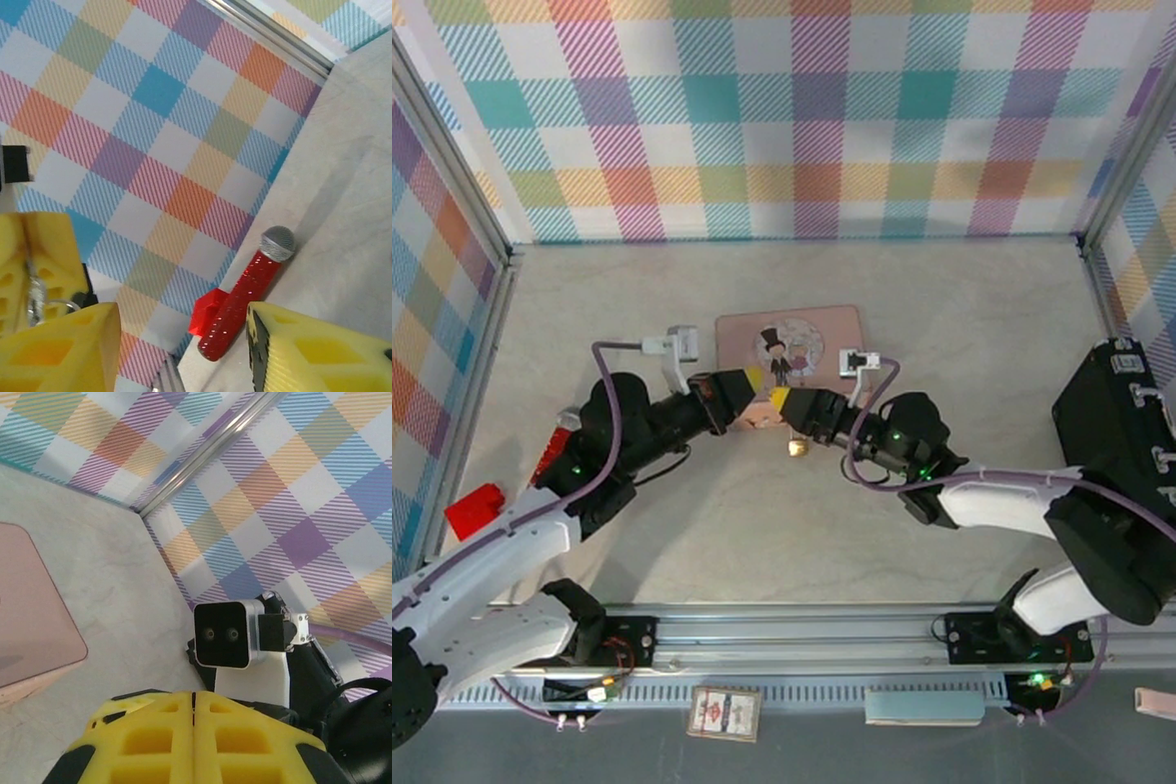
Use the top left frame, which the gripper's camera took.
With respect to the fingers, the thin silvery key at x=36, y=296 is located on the left.
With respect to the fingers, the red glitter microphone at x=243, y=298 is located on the right.
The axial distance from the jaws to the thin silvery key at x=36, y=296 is 0.013 meters.
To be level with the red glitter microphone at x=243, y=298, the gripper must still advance 0.292 meters.
